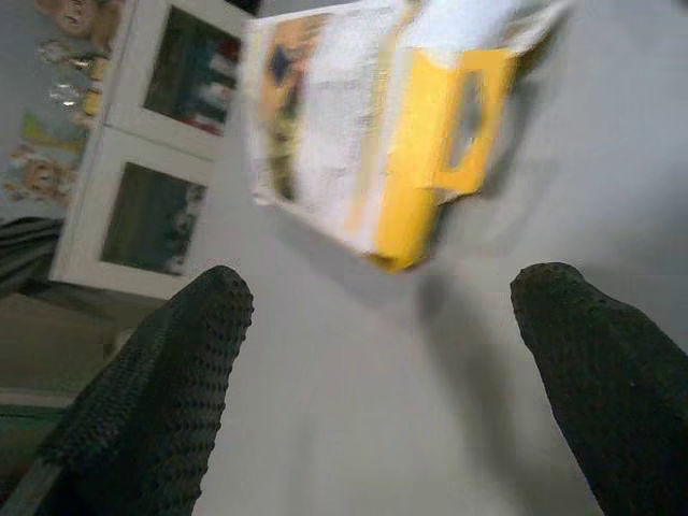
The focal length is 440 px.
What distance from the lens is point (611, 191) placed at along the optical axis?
111 mm

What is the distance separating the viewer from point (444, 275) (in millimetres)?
157

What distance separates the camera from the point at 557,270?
0.285ft

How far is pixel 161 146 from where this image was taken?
37.56 inches

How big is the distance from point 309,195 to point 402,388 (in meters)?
0.094

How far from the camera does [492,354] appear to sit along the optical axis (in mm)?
131

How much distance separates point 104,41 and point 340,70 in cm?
118.2

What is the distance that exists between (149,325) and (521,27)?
144mm

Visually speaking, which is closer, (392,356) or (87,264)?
(392,356)

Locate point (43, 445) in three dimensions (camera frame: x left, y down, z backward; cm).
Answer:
(3.8, 2.4, -5.5)

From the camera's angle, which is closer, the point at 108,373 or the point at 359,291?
the point at 108,373

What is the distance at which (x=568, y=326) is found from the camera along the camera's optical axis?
7.8 cm

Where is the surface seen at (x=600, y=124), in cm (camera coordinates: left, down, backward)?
(-6.9, -3.6, -11.7)

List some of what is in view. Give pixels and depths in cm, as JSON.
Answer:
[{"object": "carton", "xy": [366, 129], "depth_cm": 16.5}]

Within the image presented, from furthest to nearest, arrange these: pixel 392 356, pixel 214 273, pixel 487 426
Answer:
pixel 392 356
pixel 487 426
pixel 214 273

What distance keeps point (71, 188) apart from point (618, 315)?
1279mm

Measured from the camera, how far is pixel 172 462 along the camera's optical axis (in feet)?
0.216

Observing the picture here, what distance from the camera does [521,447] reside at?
0.116 meters
